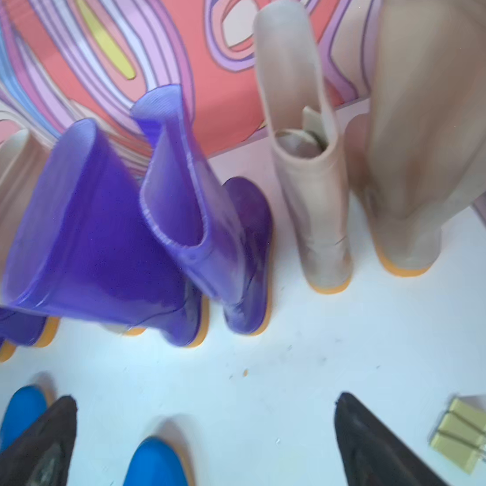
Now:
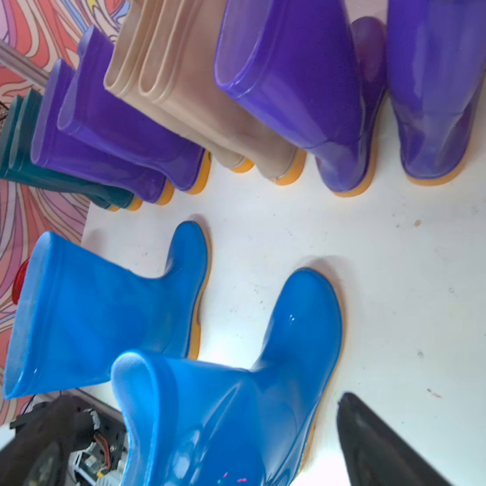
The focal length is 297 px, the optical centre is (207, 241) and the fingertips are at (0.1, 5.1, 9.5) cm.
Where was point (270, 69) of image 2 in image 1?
[62, 281]
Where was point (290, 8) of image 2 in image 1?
[84, 225]
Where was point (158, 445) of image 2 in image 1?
out of view
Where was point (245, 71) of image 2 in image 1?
[29, 291]
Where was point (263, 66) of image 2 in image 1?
[53, 281]
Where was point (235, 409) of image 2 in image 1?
out of view
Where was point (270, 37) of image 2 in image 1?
[59, 257]
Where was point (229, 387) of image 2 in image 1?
out of view
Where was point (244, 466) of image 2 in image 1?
out of view
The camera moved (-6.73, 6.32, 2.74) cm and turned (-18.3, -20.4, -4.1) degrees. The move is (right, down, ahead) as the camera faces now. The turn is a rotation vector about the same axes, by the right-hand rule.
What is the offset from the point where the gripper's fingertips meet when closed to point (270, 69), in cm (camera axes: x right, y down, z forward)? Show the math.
In image 1: (62, 281)
Lens distortion: small, but non-square pixels can throw off triangulation
Depth ≈ 21.2 cm
Right of the camera ≈ 4.5 cm
Down from the camera ≈ -11.5 cm
Offset = (right, down, depth) − fingertips = (4.5, -11.5, 21.2) − (0.1, 5.1, 9.5) = (4.4, -16.6, 11.7) cm
Would closing now pinch that exact spot? no
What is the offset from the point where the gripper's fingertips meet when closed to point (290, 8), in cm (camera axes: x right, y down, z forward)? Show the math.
In image 1: (84, 225)
Lens distortion: small, but non-square pixels can throw off triangulation
Depth ≈ 21.4 cm
Right of the camera ≈ 6.0 cm
Down from the camera ≈ -15.7 cm
Offset = (right, down, depth) − fingertips = (6.0, -15.7, 21.4) − (0.1, 5.1, 9.5) = (5.9, -20.8, 11.9) cm
Would closing now pinch that exact spot? no
